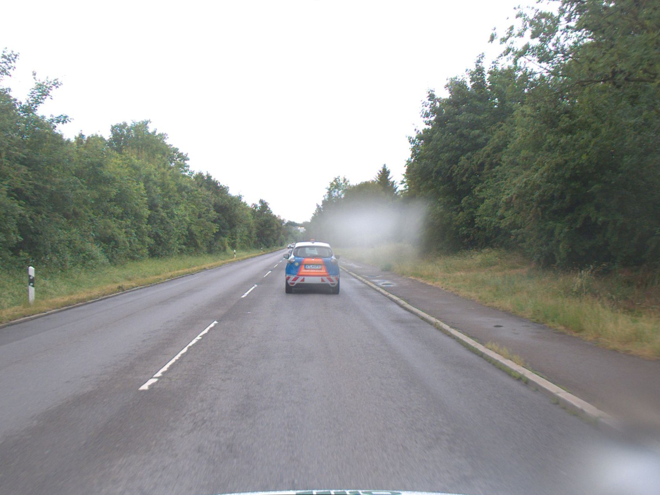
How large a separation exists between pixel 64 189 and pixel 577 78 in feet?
64.7

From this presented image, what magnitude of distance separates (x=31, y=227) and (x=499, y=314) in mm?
18643

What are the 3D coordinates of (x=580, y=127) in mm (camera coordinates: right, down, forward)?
(7895, -3606, 21185)

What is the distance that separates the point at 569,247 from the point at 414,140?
16.7 m

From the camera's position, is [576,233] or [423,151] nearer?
[576,233]

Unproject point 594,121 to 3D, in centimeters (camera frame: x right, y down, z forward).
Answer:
(836, -378, 2124)

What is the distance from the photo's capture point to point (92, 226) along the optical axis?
3382 cm

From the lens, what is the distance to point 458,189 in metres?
34.3

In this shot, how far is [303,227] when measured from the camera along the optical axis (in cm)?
1970

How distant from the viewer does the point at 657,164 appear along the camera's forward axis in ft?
69.4

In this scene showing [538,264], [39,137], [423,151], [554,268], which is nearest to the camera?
[554,268]

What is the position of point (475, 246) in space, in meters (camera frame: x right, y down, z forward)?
(7.45, -0.03, 34.41)

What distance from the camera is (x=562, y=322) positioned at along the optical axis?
12407 mm

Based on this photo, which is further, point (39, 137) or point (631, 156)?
point (39, 137)

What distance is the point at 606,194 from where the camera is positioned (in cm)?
2073

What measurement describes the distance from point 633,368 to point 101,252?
2864 cm

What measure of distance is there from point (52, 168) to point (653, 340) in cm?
2410

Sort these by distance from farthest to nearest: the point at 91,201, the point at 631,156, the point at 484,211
the point at 91,201
the point at 484,211
the point at 631,156

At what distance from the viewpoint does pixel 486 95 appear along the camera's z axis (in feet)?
111

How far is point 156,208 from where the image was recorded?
4893cm

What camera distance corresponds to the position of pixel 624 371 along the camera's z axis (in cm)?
792

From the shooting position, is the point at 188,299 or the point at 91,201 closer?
the point at 188,299

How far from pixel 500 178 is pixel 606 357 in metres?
22.8
